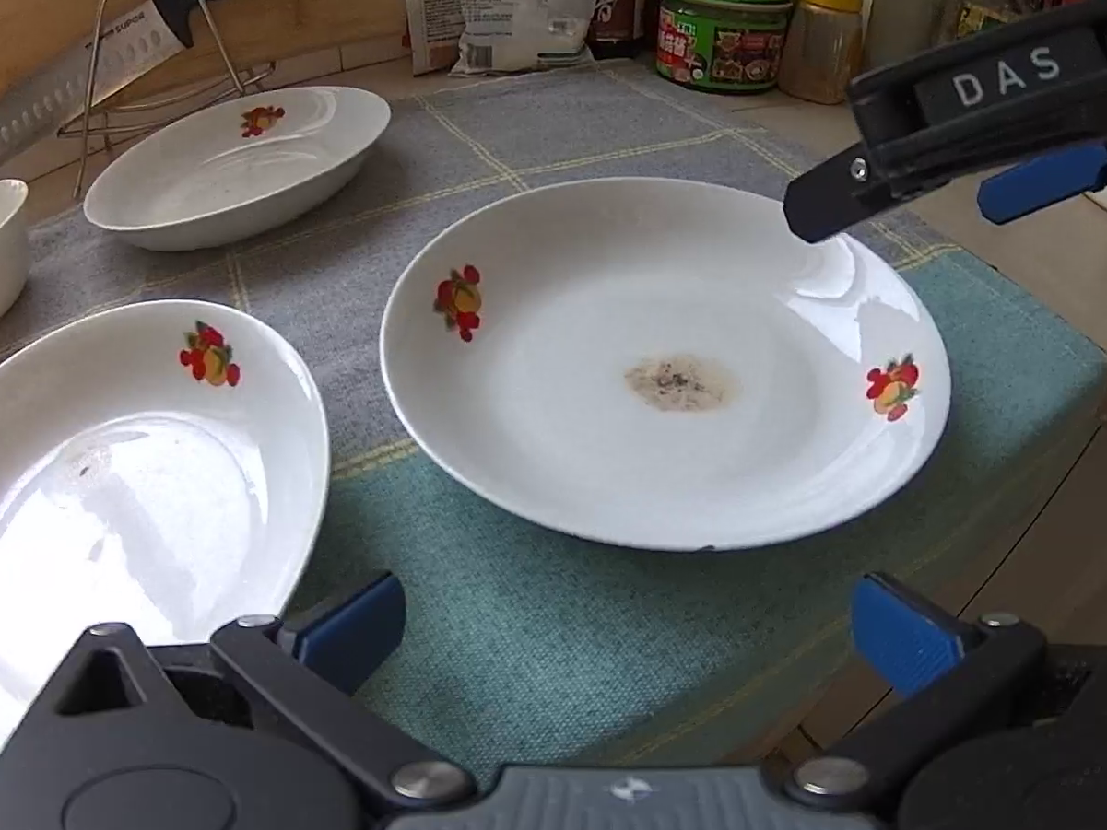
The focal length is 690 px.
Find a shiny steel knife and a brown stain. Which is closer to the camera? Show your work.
Shiny steel knife: pixel (154, 30), depth ≈ 31.5 cm
Brown stain: pixel (671, 383), depth ≈ 22.9 cm
Comparison: 22.9 < 31.5
Closer: brown stain
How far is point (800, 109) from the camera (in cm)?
46.5
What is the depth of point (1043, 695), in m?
0.079
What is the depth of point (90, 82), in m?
0.305
